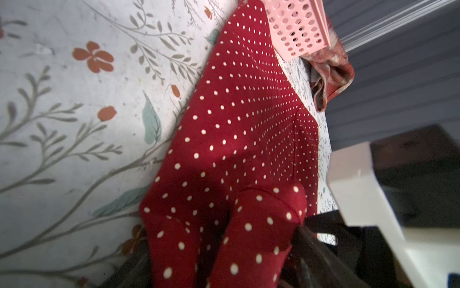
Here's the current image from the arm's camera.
The Euclidean distance from the gripper fingertips to the cloth at (237,178) is 2.0 inches.
